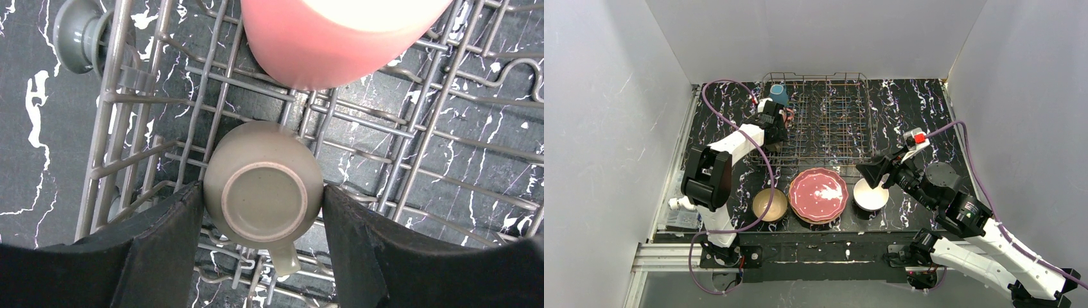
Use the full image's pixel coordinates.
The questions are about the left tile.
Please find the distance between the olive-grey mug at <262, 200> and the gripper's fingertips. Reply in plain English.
The gap from the gripper tips to the olive-grey mug at <262, 200> is around 0.022 m.
